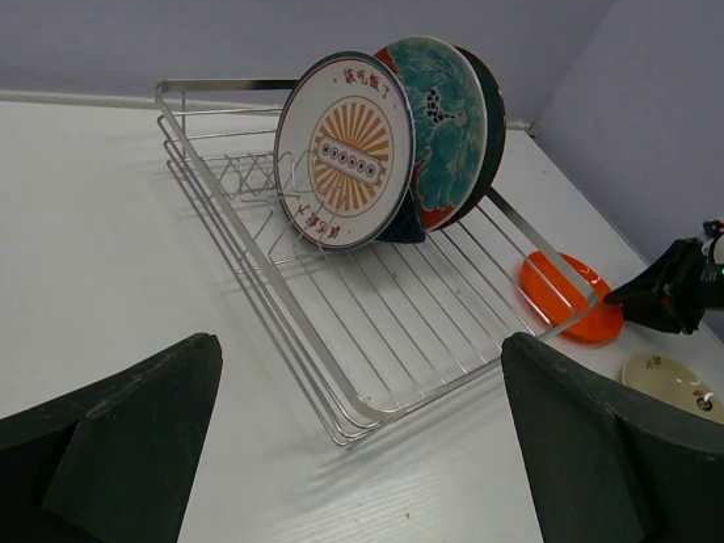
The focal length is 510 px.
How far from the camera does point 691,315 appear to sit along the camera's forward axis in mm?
603

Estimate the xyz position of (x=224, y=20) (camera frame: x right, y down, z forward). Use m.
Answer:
(-0.171, -0.314, 0.652)

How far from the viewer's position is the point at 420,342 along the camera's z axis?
539 mm

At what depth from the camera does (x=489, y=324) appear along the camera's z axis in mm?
593

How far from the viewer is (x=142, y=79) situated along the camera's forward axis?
26.28 inches

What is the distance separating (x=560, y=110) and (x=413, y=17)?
0.402 metres

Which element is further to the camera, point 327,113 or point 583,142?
point 583,142

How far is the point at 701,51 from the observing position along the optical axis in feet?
2.536

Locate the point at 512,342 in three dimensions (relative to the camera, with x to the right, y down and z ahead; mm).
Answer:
(42, 20, 142)

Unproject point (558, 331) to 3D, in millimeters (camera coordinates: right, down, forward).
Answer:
(205, 62, 526)

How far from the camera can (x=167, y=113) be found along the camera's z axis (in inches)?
19.83

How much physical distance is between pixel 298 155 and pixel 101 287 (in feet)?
0.805

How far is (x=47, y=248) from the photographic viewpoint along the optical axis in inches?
18.60

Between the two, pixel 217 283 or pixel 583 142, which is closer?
pixel 217 283

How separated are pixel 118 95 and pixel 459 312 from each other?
510 mm

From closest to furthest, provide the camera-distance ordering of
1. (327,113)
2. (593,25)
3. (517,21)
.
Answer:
(327,113), (517,21), (593,25)

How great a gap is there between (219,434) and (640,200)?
80.4 centimetres

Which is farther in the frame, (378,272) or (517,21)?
(517,21)

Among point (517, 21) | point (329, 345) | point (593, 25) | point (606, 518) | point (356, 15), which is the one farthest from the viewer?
point (593, 25)

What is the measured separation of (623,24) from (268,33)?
24.22 inches

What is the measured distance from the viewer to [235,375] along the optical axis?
0.447m

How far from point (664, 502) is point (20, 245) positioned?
0.531m

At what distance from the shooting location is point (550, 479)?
10.8 centimetres
